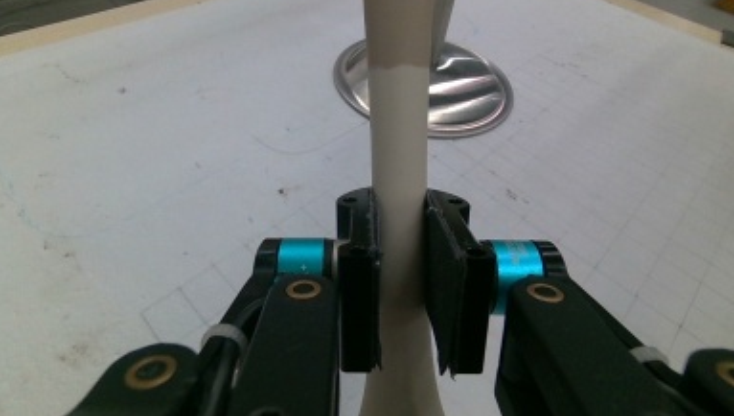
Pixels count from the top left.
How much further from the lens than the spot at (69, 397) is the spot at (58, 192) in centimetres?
6.5 cm
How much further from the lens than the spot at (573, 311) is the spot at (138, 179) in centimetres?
18.1 cm
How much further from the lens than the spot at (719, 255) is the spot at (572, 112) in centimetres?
8.6 cm
